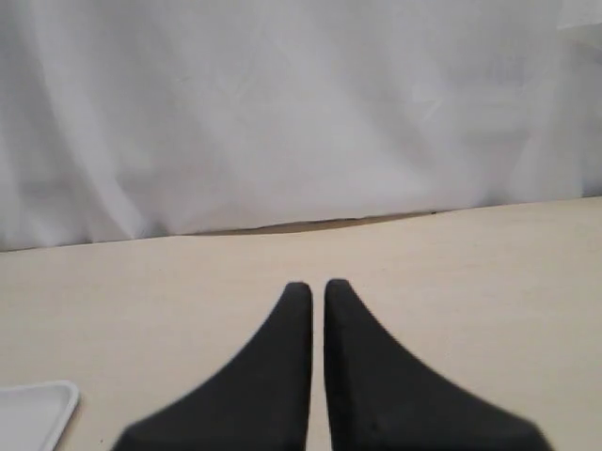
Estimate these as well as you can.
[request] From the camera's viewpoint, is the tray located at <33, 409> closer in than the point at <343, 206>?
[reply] yes
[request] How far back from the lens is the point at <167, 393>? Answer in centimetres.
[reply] approximately 41.8 centimetres
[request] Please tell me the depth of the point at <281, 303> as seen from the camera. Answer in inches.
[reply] approximately 4.0 inches
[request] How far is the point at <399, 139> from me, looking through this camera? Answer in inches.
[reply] approximately 24.6 inches
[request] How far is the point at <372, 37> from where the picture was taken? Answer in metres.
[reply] approximately 0.569 metres
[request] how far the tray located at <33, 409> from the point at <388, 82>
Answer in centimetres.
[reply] approximately 52.1 centimetres
